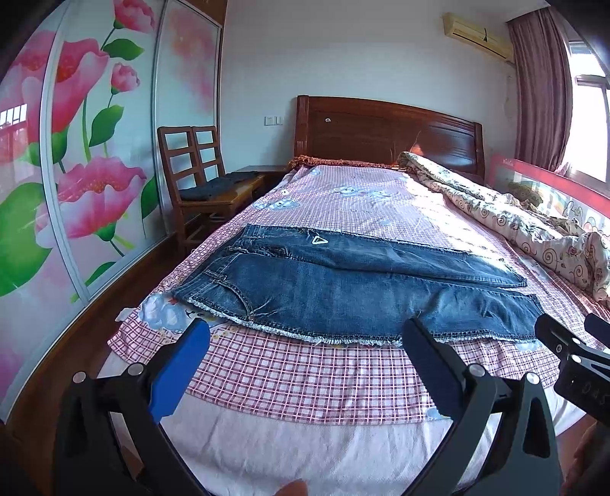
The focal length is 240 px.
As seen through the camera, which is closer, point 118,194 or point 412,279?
point 412,279

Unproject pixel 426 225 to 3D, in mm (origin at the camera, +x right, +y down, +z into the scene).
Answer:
(435, -109, 747)

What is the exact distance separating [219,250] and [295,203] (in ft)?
1.48

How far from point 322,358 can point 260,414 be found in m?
0.11

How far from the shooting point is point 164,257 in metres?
1.41

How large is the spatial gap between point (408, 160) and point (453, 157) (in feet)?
2.33

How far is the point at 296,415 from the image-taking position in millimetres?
213

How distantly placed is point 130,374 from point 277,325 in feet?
0.87

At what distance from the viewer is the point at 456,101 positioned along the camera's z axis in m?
1.51

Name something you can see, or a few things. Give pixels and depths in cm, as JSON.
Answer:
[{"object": "pink checked sheet", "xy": [305, 382], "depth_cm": 25.4}, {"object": "wooden headboard", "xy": [381, 130], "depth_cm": 172.4}, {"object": "bed before flowered wardrobe doors", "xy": [280, 375], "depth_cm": 26.3}]

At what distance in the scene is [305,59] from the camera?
1.56 meters

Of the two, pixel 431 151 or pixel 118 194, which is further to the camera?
pixel 431 151

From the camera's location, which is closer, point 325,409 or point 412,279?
point 325,409

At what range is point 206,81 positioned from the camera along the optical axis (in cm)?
154.3

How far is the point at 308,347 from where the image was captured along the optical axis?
302 mm

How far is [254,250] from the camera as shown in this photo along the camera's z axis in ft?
1.61

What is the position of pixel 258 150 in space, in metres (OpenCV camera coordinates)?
(-0.425, -0.993, 2.019)

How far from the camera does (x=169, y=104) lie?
3.969 ft
